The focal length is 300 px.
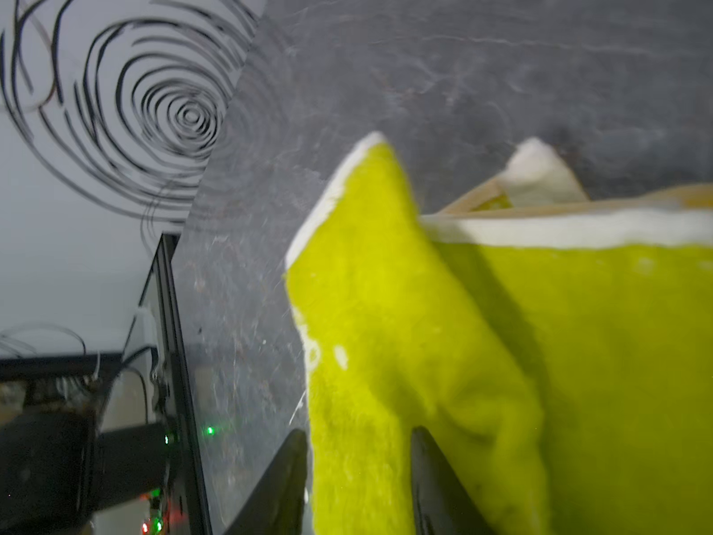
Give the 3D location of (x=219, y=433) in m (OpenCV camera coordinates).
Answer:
(-0.121, 0.137, 0.268)

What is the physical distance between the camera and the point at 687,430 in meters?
0.07

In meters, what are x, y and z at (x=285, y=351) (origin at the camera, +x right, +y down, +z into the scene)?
(-0.050, 0.055, 0.211)

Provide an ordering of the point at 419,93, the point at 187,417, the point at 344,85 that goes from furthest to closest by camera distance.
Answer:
the point at 187,417, the point at 344,85, the point at 419,93

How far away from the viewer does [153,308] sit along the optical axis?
1.565 ft

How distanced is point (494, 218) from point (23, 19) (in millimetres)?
486

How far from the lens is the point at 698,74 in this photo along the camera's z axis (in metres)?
0.08

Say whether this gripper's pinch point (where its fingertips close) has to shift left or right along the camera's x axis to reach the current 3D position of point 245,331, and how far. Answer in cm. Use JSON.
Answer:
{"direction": "left", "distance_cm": 9.7}

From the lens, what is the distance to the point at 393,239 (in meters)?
0.11

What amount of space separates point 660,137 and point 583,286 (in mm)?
49

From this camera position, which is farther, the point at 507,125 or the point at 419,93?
the point at 419,93

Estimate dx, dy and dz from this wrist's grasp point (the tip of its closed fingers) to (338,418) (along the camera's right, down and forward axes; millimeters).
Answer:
(-9, 4, 20)

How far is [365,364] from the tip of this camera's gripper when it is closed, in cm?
2.4

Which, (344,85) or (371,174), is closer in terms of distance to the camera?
(371,174)

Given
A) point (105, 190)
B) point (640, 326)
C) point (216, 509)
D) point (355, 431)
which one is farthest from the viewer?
point (105, 190)

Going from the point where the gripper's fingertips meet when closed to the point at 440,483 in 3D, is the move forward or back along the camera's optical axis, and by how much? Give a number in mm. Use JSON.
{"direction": "back", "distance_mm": 26}

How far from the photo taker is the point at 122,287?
54.0 centimetres

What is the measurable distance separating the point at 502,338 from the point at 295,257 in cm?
10.1

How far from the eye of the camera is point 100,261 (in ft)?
1.61

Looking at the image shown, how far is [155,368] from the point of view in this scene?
0.38 m

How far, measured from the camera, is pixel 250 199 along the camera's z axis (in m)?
0.29

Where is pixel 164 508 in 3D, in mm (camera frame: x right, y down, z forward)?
(-184, 215, 289)

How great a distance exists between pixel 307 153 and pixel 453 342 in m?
0.18

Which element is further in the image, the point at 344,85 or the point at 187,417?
the point at 187,417

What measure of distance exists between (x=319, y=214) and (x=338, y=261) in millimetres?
29

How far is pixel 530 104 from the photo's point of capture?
0.12 meters

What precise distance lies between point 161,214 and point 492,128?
0.51m
